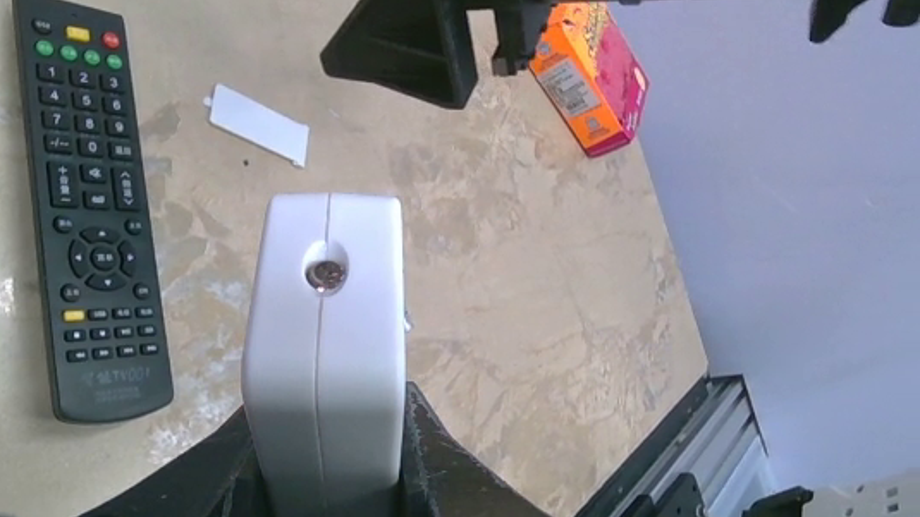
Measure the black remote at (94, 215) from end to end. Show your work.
Actual size: about 18.3 cm
Edges: (73, 3), (115, 420)
Apparent size = sqrt((115 - 73)^2 + (420 - 3)^2) = 419 px
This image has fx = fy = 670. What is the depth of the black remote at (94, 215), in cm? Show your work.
Depth = focal length * actual size / apparent size = 670 * 18.3 / 419 = 29.3 cm
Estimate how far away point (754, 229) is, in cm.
69.7
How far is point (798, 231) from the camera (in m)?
0.669
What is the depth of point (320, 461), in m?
0.089
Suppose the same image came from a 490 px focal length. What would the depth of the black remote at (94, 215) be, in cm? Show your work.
Depth = focal length * actual size / apparent size = 490 * 18.3 / 419 = 21.4 cm
